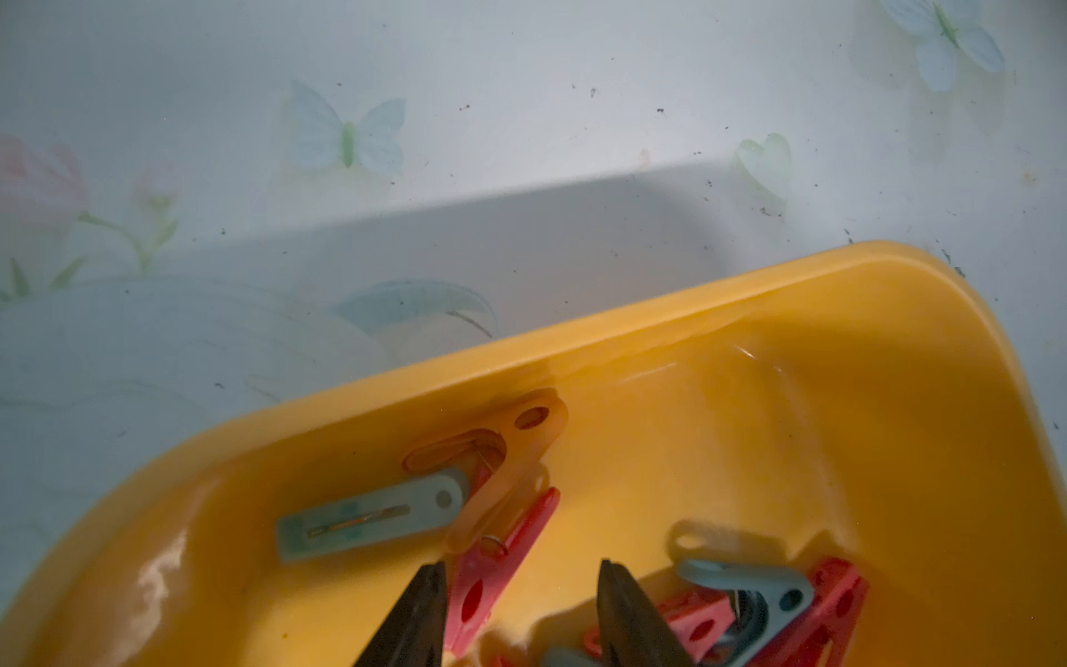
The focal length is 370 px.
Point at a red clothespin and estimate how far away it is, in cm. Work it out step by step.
Location: (483, 571)
Edge pixels: (468, 549), (512, 576)
Span in the image = sqrt((512 - 468)**2 + (576 - 549)**2) = 52 px
True span ~ 1.7 cm
Distance = focal length * true span / span in the image = 370 * 1.7 / 52 = 12.1 cm
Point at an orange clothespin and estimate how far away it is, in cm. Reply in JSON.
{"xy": [520, 429], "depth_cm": 12.7}
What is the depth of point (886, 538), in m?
0.149
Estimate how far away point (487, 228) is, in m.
0.146
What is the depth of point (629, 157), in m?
0.166
